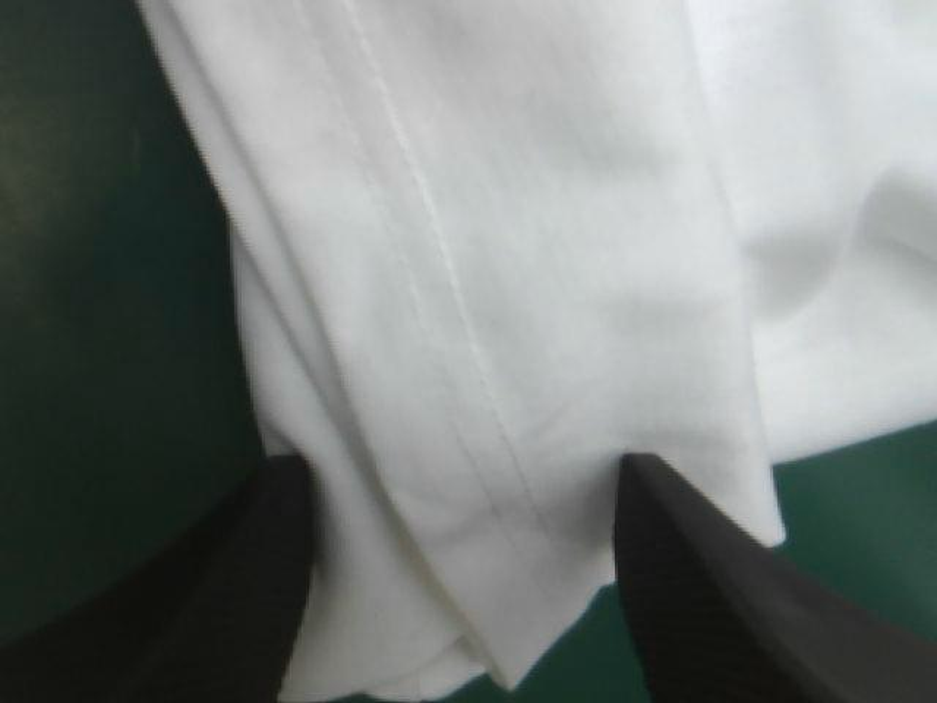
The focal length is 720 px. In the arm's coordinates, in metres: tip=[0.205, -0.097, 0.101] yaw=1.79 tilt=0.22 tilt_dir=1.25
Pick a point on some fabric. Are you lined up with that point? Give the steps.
Fabric: at (551, 237)
Going straight down, the gripper lands at: (471, 505)
Gap right in the image ≈ 0.015 m
Gap up in the image ≈ 0.043 m
Image right, in the arm's axes = (cos(yaw), sin(yaw)) = (cos(1.79), sin(1.79)) = (-0.217, 0.976)
Image up, in the arm's axes = (-sin(yaw), cos(yaw)) = (-0.976, -0.217)
Move = gap right × image right + gap up × image up = 0.015 × (-0.217, 0.976) + 0.043 × (-0.976, -0.217) = (-0.045, 0.005) m
Target = tip + move = (0.205, -0.097) + (-0.045, 0.005) = (0.160, -0.092) m
Length of the move = √((-0.045)² + 0.005²) = 0.045 m
Lined up (within 0.02 m)? 0.045 ≥ 0.02, so no
